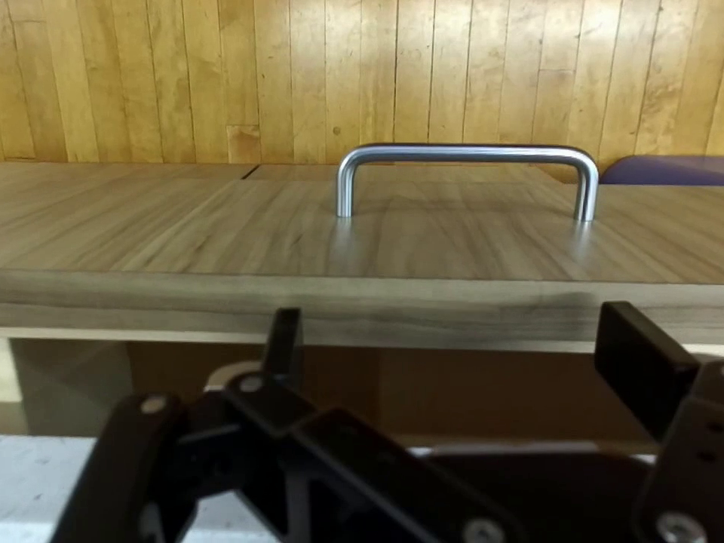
measured depth of the metal handle at (466, 153):
236 mm
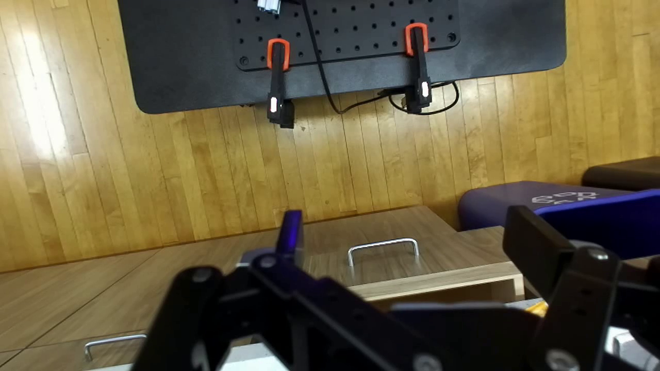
measured depth of the pulled-out wooden drawer at (439, 278):
532 mm
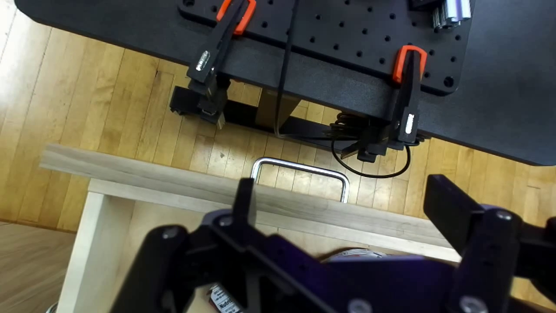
measured depth of the black table at (339, 74):
338 mm
